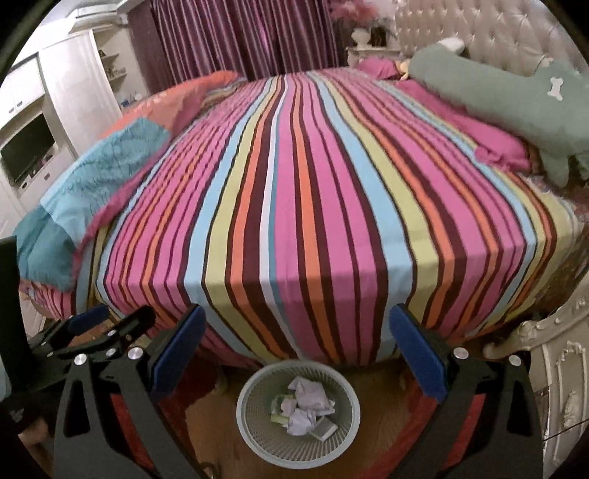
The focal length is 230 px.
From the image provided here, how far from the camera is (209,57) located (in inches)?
74.48

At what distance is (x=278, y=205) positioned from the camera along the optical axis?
33.1cm

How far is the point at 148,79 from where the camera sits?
1.871 m

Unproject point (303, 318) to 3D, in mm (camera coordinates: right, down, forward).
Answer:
(6, 103, 294)

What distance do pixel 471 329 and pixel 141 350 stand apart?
1.760 ft

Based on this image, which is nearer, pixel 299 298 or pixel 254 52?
pixel 299 298

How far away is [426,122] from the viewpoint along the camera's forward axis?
18.07 inches

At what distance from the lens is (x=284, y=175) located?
15.15 inches

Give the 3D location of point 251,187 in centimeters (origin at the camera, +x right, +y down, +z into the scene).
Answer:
(-8.2, -9.5, 37.8)

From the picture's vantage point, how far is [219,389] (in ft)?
1.853

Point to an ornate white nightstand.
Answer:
(559, 368)

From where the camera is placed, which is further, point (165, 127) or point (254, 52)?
point (254, 52)

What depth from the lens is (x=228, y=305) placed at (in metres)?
0.288

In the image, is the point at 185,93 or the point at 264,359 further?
the point at 185,93

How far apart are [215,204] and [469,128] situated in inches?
23.84

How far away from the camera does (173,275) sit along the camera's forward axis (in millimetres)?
296

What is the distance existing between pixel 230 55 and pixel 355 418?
3.159m

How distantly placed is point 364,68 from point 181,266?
4.692ft

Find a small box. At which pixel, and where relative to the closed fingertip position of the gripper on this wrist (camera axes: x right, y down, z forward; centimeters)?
(324, 429), offset (6.1, 41.9, 27.8)
